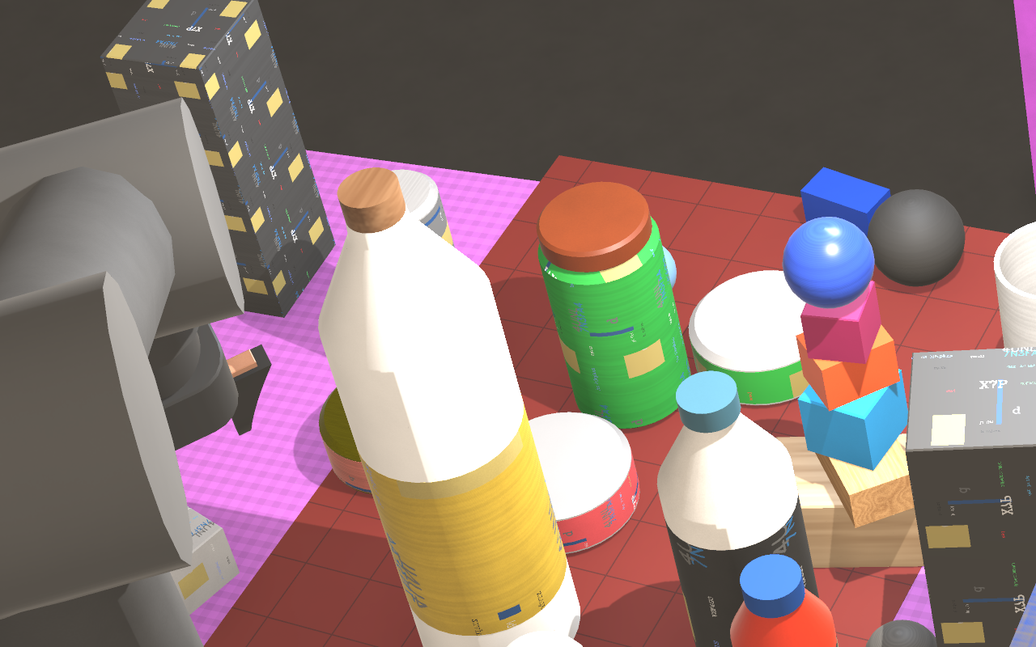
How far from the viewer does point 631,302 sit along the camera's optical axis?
1.646 metres

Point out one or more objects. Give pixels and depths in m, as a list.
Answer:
- cube (855, 424): 1.528 m

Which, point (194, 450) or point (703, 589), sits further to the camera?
point (194, 450)

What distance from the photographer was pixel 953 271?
175.7cm

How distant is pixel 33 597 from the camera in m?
0.955

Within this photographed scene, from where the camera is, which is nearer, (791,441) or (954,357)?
(954,357)

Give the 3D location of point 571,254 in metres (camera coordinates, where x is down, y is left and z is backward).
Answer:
(-0.038, -0.029, -1.626)

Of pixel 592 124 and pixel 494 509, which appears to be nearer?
pixel 494 509

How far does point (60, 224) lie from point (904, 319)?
2.280ft

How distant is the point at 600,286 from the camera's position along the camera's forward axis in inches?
64.31

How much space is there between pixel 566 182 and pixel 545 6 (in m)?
1.579

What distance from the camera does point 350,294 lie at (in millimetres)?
1436

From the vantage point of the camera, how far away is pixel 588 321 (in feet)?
5.424

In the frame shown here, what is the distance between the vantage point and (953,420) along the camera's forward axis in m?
1.405

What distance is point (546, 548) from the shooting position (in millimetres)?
1553

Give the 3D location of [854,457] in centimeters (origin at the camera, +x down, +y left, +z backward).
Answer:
(7.0, -17.5, -154.7)

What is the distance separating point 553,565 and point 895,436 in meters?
0.191

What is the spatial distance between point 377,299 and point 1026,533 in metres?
0.330
